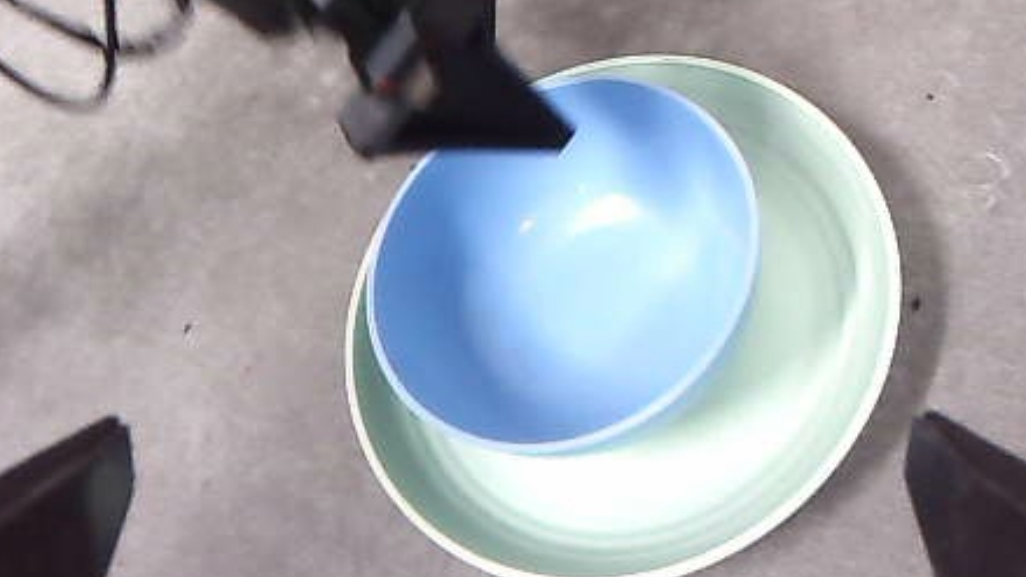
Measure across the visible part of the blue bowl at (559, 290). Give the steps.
Actual size: about 13.5 cm
Edges: (390, 382), (742, 159)
Size in the image = sqrt((742 - 390)^2 + (382 - 159)^2) = 417 px
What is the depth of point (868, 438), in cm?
33.5
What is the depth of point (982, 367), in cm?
33.2
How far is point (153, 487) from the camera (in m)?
0.43
